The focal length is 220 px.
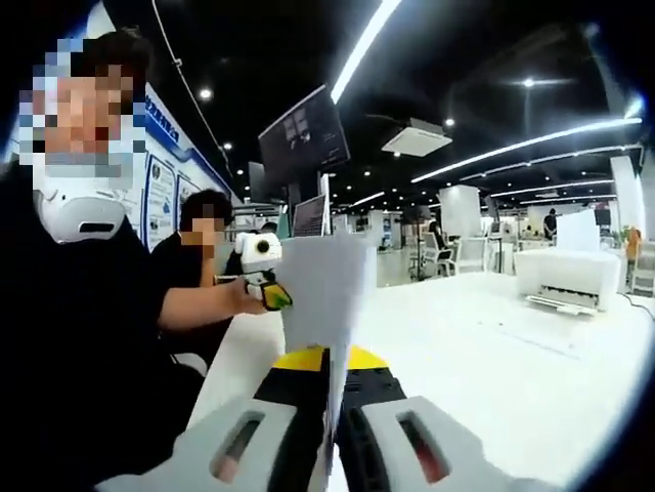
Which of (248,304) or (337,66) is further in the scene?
(337,66)

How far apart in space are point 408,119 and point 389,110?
34.3 cm

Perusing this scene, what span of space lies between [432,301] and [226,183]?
5.44m

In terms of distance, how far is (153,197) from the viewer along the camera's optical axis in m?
1.63

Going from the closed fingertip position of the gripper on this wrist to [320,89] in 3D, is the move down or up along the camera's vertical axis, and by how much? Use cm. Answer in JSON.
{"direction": "up", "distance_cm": 71.9}

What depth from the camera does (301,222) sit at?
1.08m

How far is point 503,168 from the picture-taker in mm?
3779

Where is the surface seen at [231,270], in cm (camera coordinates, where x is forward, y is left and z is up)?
(202.2, 97.7, -21.6)

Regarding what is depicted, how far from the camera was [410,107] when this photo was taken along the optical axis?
2438 millimetres

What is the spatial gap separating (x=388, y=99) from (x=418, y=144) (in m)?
1.02

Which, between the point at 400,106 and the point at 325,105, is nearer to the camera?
the point at 325,105

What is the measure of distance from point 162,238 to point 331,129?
2.19m

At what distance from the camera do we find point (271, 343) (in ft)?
1.28

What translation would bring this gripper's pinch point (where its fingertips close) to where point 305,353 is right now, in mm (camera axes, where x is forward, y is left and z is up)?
(-30, 23, 4)

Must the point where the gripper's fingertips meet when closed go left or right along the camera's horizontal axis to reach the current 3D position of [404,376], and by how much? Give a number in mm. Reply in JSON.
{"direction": "right", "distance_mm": 101}

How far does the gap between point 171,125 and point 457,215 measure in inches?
264.56

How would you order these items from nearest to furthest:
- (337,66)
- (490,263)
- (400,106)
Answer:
(337,66) < (400,106) < (490,263)

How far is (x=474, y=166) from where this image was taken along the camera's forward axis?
4.14m

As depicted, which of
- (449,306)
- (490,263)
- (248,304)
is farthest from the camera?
(490,263)

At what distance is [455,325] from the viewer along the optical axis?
1.346ft

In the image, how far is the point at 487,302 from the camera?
0.51 m

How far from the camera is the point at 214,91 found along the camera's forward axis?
6.254 ft

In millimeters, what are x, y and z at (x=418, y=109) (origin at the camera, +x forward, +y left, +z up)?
(2467, -1306, 2034)

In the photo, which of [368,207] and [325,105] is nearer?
[325,105]

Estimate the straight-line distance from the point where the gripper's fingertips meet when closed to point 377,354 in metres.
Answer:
0.26

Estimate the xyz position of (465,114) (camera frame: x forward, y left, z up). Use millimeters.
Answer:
(2315, -2082, 2048)

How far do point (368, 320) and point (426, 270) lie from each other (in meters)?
4.22
